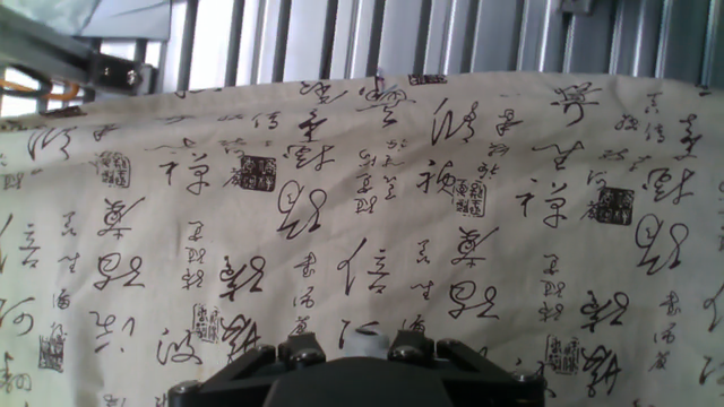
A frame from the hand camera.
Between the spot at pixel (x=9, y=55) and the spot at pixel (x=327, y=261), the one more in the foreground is the spot at pixel (x=9, y=55).
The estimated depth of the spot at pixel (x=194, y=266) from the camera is 430 millimetres.
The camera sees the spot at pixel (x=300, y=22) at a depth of 436 millimetres.
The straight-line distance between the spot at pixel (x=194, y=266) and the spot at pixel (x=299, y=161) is 125 millimetres.
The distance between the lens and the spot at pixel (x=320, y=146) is 412 millimetres.
